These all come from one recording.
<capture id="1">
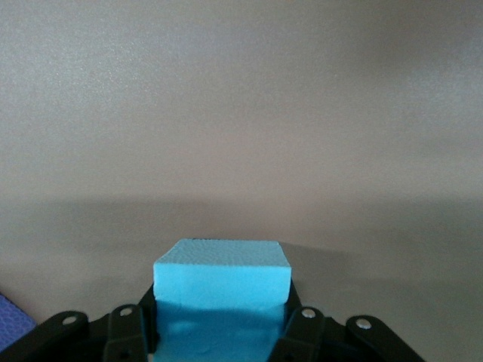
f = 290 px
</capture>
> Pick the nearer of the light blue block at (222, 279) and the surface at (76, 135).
It's the light blue block at (222, 279).
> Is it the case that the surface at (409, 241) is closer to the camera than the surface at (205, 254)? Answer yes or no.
No.
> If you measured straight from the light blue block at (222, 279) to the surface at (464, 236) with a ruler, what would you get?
Best guess: 0.143 m.
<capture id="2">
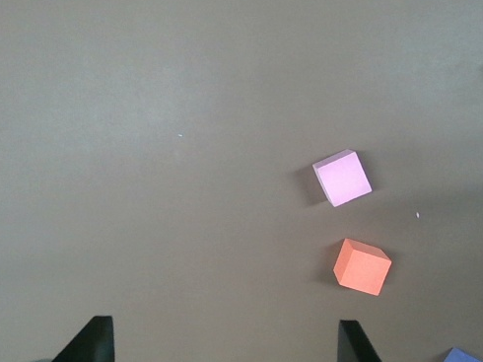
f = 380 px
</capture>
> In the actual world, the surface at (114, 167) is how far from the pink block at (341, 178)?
Close to 0.359 m.
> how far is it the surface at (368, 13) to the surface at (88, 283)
Approximately 0.629 m.
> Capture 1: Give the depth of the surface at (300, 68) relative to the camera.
Approximately 0.158 m.
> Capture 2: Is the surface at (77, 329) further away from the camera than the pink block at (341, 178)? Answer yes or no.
Yes.
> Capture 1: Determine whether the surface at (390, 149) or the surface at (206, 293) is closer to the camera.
The closer one is the surface at (206, 293).
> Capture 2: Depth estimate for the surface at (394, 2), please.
About 0.563 m.
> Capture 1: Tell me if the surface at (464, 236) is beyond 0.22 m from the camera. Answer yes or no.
No.
